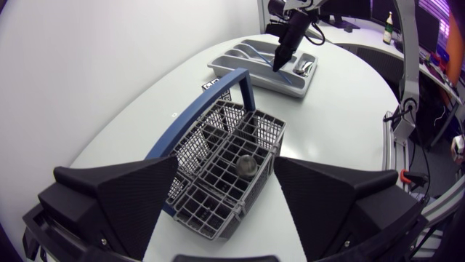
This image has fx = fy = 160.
Operator: Give me the width of the metal utensil, please.
Robot: around 2.9 cm
Operator: Find the depth of the basket.
Robot: around 19.9 cm
